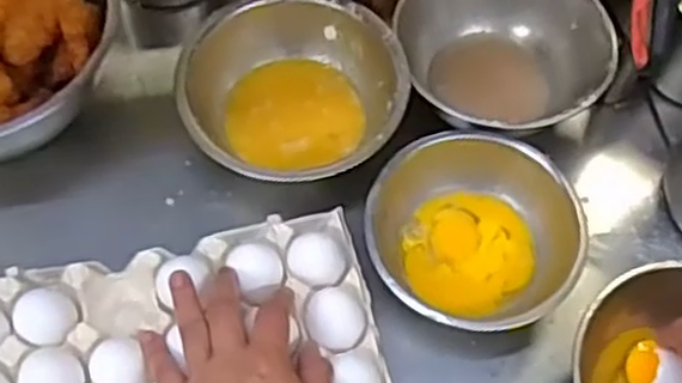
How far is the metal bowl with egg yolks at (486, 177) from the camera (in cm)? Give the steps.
Edges: (364, 232), (588, 232)
Actual span ~ 16.4 cm
Span in pixels = 588 - 364 = 224 px
Focal length ~ 860 px
Distance from the camera = focal length * actual span / span in pixels = 860 * 16.4 / 224 = 63.0 cm
